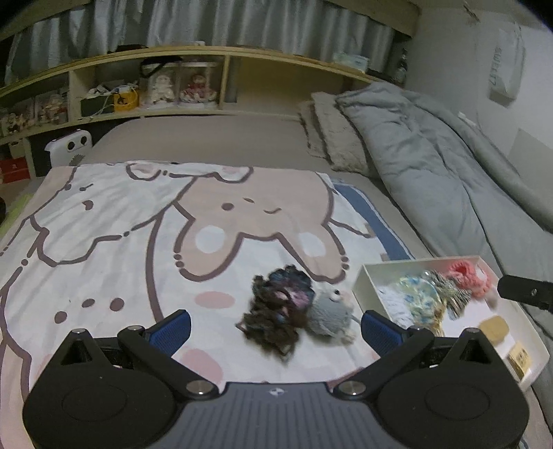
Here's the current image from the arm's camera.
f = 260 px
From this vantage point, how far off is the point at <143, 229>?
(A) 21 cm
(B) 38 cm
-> (B) 38 cm
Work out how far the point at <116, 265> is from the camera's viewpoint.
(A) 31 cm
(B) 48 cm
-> (A) 31 cm
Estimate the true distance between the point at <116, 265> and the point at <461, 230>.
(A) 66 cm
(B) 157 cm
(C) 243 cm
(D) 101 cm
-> (A) 66 cm
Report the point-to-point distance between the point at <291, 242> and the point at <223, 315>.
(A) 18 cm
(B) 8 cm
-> (A) 18 cm
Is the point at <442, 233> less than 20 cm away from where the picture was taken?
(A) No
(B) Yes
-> (A) No
